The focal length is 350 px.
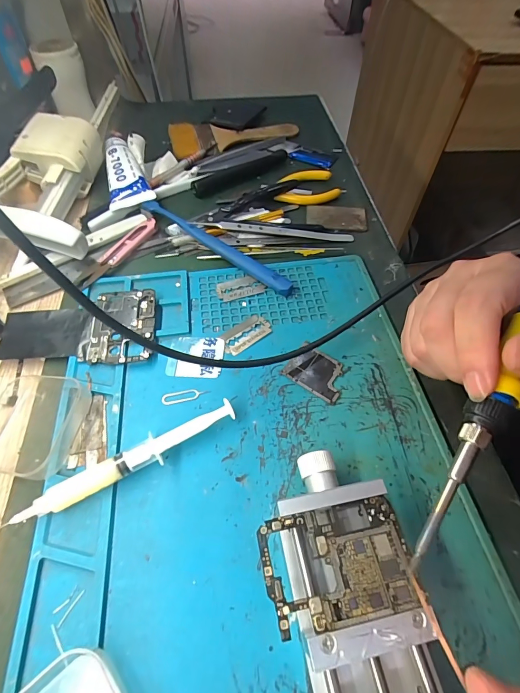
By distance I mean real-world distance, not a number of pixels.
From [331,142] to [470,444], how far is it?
40.7 cm

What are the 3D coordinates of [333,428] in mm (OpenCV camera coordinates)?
(49, 54, 230)

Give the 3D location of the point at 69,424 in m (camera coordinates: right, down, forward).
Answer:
(-0.117, 0.048, 0.213)

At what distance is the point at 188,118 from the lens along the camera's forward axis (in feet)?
1.662

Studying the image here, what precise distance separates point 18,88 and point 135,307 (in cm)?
34.5

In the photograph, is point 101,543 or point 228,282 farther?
point 228,282

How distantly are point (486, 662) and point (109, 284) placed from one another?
1.112 ft

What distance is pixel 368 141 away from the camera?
1024 millimetres

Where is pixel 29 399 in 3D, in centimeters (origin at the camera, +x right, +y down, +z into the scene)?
(-16.0, 3.7, 24.3)

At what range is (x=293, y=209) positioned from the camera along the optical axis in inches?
14.41

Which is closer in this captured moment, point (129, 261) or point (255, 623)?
point (255, 623)

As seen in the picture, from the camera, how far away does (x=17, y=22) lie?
15.37 inches

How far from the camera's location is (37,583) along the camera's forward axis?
181 millimetres

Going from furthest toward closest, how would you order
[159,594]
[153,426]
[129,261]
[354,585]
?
[129,261], [153,426], [159,594], [354,585]

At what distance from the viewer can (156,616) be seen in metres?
0.174

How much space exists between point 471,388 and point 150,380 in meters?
0.197

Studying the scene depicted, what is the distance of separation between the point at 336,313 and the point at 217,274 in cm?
10.9

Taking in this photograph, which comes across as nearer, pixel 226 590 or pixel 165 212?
pixel 226 590

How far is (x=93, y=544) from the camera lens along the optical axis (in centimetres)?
19.0

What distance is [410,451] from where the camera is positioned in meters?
0.222

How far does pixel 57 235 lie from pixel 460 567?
0.364m

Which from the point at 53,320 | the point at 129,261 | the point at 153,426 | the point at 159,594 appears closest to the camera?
the point at 159,594

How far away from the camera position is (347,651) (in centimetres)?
14.4
